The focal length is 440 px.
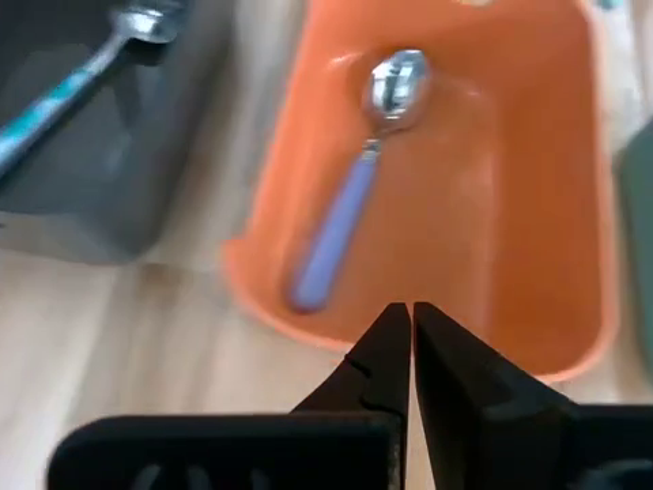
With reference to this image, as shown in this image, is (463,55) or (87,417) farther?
(463,55)

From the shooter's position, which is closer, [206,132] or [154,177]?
[154,177]

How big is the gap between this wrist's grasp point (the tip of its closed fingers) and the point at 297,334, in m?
0.046

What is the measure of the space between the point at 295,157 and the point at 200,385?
0.123 meters

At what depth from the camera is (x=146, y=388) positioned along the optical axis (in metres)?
0.201

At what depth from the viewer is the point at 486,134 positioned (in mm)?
269

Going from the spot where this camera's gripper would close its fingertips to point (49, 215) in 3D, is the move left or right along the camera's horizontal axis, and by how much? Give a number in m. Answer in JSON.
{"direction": "left", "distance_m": 0.107}

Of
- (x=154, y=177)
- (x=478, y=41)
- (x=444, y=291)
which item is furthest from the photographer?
(x=478, y=41)

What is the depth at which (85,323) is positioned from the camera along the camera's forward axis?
0.679ft

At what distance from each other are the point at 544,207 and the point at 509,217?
0.030 meters

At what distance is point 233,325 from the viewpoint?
215mm

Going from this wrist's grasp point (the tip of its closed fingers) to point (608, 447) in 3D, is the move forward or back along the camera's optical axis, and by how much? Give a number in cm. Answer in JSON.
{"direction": "back", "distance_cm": 7.4}

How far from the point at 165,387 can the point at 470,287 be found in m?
0.156

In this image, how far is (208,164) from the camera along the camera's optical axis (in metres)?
0.242

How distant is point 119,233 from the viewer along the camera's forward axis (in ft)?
0.606

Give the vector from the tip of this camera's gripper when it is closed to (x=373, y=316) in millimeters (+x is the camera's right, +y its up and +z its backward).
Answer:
(2, -17, -112)

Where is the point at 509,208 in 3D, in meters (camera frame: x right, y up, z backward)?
(0.103, 0.020, -0.241)

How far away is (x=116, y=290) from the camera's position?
0.700 ft

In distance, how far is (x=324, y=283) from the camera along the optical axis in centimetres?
21.7

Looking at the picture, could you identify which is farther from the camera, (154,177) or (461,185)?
(461,185)

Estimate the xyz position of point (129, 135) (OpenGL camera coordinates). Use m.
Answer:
(-0.101, 0.057, -0.240)

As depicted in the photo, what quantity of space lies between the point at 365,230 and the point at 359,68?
0.106 meters

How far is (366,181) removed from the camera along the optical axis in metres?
0.239

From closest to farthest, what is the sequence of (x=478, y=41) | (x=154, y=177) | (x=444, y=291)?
(x=154, y=177)
(x=444, y=291)
(x=478, y=41)

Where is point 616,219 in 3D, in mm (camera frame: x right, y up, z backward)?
(187, 16, -267)

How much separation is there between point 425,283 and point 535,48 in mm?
146

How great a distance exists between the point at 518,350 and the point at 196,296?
14.9 centimetres
